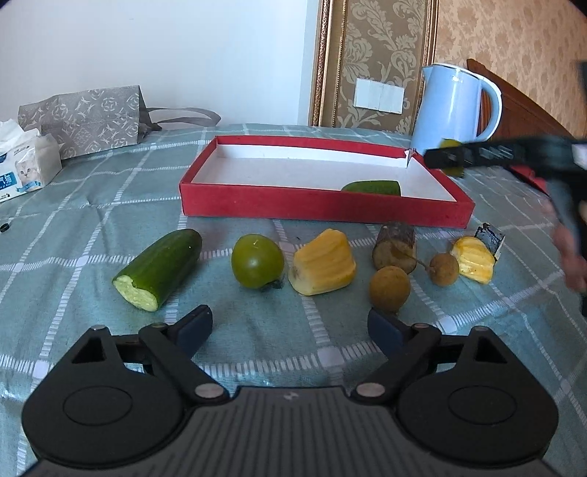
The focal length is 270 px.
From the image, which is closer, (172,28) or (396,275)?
(396,275)

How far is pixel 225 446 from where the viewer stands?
41mm

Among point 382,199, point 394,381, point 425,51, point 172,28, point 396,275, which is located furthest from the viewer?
point 425,51

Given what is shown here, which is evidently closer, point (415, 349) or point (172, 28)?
point (415, 349)

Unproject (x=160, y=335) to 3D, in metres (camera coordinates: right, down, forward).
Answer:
(-0.045, 0.032, 0.085)

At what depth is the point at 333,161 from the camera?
1.312ft

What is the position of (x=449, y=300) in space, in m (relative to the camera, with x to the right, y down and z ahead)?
(0.124, 0.044, 0.184)

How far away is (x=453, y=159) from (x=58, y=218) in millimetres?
384

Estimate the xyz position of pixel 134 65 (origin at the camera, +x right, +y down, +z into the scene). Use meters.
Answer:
(-0.435, -0.498, 0.552)

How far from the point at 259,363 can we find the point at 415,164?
38.4 centimetres

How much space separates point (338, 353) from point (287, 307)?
4.5 centimetres

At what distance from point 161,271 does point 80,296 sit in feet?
0.252

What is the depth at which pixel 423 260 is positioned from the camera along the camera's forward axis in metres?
0.226

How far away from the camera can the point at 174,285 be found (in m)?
0.163

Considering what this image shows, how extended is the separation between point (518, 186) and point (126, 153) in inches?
34.37

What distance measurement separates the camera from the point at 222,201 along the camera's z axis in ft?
0.782

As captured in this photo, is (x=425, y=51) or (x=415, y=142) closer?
(x=415, y=142)

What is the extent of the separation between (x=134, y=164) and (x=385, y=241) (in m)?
0.371

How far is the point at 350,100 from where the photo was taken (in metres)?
0.696

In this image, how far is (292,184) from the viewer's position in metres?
0.321

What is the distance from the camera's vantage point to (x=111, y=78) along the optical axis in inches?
21.61

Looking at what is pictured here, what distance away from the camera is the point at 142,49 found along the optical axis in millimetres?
533

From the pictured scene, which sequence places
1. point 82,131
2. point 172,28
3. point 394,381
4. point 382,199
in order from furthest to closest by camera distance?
point 172,28 → point 82,131 → point 382,199 → point 394,381
